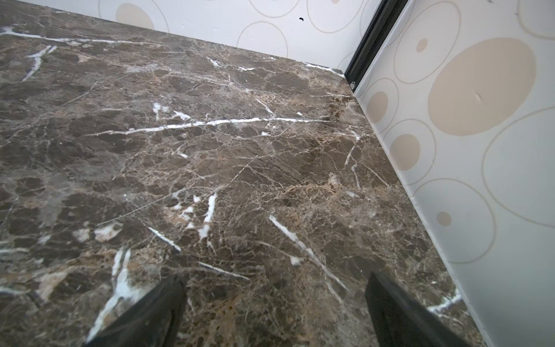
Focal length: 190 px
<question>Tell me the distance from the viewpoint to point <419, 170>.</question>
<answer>30.2 centimetres.</answer>
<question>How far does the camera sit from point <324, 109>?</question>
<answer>31.3 centimetres.</answer>
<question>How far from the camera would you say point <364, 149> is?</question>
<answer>28.1 centimetres.</answer>
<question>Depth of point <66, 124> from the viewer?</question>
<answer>18.2 centimetres.</answer>
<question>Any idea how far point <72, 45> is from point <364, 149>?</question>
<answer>40.5 centimetres.</answer>
